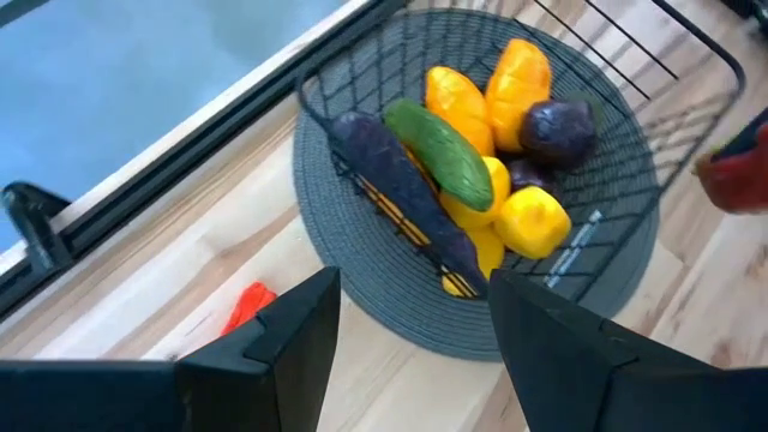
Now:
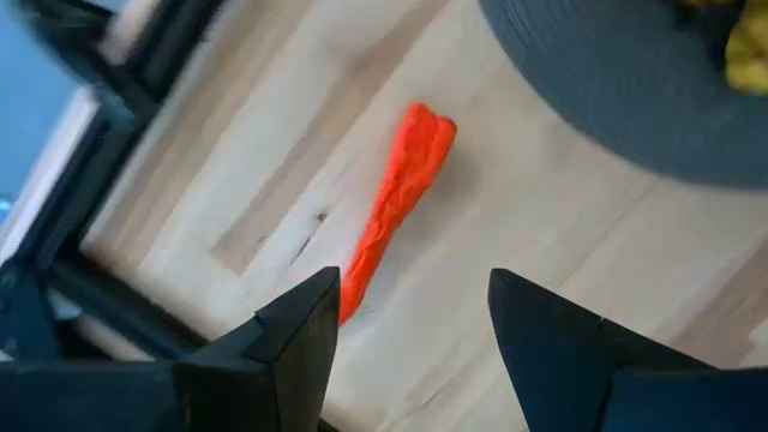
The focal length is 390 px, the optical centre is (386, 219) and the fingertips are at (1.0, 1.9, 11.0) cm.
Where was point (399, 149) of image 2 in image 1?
[238, 310]
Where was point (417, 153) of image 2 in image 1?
[248, 313]
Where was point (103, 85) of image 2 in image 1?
[37, 243]
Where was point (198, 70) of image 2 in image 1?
[114, 243]
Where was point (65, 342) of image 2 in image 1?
out of view
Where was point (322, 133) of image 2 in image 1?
[189, 296]
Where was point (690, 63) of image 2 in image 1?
[427, 275]
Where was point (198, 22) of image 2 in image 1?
[126, 215]
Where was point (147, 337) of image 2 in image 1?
out of view
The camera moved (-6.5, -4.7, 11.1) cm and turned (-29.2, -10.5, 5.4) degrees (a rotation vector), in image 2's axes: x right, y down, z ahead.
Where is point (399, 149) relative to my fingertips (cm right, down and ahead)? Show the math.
In image 1: (238, 310)
Lens distortion: small
Without the rotation = (238, 310) rotated by (29.2, 10.5, -5.4) degrees = (315, 117)
Parallax in x = 315 - 399 = -84 px
Pixels from centre = 315 - 386 = -71 px
Depth = (focal length · move right - pixels from centre · move ahead) / parallax = (390 · (-6.5) - (-71) · 11.1) / (-84) = (-2535 - (-788.1)) / (-84) = -1746.9 / (-84) = 20.8 cm
Right of the camera = (x - centre x) · depth / focal length = (399 - 386) · 20.8 / 390 = 0.7 cm
Down from the camera = (y - centre y) · depth / focal length = (149 - 219) · 20.8 / 390 = -3.7 cm
From the fingertips = (right, down, depth) - fingertips = (0.7, -3.7, 20.8) - (1.0, 1.9, 11.0) = (-0.3, -5.6, 9.8) cm
Between the fingers? no
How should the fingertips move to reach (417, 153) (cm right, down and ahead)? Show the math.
In image 1: (248, 313)
Lens distortion: small
Without the rotation = (248, 313) rotated by (29.2, 10.5, -5.4) degrees = (325, 119)
Parallax in x = 325 - 417 = -92 px
Pixels from centre = 325 - 386 = -61 px
Depth = (focal length · move right - pixels from centre · move ahead) / parallax = (390 · (-6.5) - (-61) · 11.1) / (-92) = (-2535 - (-677.1)) / (-92) = -1857.9 / (-92) = 20.2 cm
Right of the camera = (x - centre x) · depth / focal length = (417 - 386) · 20.2 / 390 = 1.6 cm
Down from the camera = (y - centre y) · depth / focal length = (153 - 219) · 20.2 / 390 = -3.4 cm
From the fingertips = (right, down, depth) - fingertips = (1.6, -3.4, 20.2) - (1.0, 1.9, 11.0) = (0.6, -5.3, 9.2) cm
Between the fingers? no
